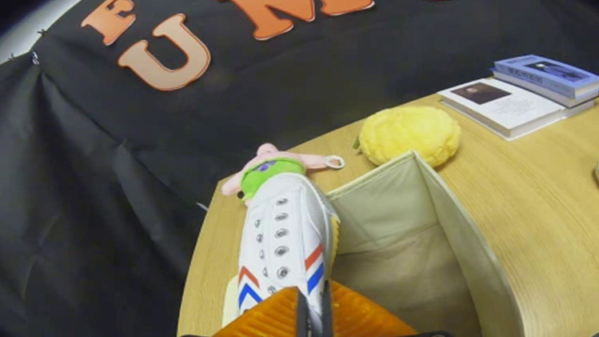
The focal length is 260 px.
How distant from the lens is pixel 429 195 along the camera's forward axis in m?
0.255

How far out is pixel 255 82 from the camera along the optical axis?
698mm

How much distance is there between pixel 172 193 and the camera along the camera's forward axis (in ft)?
2.974

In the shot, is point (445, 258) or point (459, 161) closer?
point (445, 258)

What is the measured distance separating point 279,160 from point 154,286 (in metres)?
0.678

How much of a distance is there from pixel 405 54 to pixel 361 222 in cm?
61.6

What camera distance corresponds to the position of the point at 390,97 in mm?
719

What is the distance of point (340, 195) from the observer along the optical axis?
258mm

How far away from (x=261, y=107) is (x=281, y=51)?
19.7cm

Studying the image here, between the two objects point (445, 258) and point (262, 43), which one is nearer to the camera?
point (445, 258)

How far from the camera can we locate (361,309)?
97 mm

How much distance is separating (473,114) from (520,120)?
114mm

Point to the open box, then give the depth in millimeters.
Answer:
(434, 247), 257 millimeters

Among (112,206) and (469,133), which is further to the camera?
(112,206)

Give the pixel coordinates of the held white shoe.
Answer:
(284,239)

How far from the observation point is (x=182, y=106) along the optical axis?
2.392ft

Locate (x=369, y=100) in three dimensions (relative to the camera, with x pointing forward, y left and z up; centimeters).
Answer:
(72.8, -20.0, 23.3)

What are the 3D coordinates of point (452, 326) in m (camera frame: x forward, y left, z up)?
(0.173, -0.145, -0.169)

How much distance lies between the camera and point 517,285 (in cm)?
17.0
